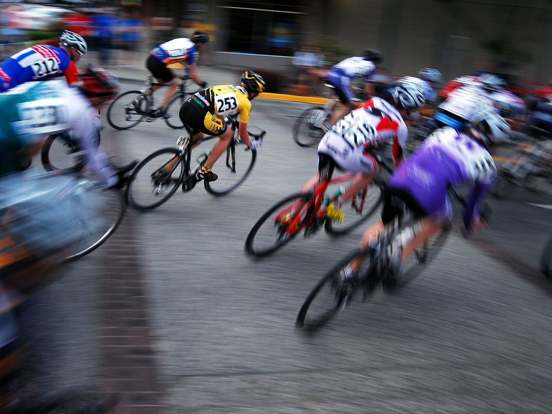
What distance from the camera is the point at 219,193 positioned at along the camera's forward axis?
6.83m

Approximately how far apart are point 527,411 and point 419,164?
171 centimetres

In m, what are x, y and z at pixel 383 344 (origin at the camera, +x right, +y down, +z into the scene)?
(0.76, 0.98, 4.15)

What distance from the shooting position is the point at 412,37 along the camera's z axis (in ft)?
60.7

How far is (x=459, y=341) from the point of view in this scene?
437 centimetres

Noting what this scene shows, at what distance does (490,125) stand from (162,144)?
5382mm

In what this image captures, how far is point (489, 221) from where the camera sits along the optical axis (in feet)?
24.5

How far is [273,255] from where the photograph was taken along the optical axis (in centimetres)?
540

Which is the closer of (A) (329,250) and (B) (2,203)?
(B) (2,203)

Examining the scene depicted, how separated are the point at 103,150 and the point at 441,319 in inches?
208

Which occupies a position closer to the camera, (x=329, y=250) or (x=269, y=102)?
(x=329, y=250)

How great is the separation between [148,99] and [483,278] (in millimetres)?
6089

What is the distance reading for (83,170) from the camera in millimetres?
4322

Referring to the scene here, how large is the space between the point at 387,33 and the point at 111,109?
38.0 ft

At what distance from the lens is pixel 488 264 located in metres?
5.99

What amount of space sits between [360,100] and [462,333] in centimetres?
655

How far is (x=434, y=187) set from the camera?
4015 millimetres

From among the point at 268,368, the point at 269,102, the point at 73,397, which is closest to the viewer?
the point at 73,397

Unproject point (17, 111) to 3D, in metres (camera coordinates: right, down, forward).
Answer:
(-1.85, -0.68, 3.91)

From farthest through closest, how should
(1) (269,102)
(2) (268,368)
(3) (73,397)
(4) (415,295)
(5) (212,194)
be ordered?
1. (1) (269,102)
2. (5) (212,194)
3. (4) (415,295)
4. (2) (268,368)
5. (3) (73,397)

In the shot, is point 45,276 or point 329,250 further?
point 329,250

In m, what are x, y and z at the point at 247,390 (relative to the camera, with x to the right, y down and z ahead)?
(-0.17, 1.10, 3.38)

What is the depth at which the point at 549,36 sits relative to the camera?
1880cm
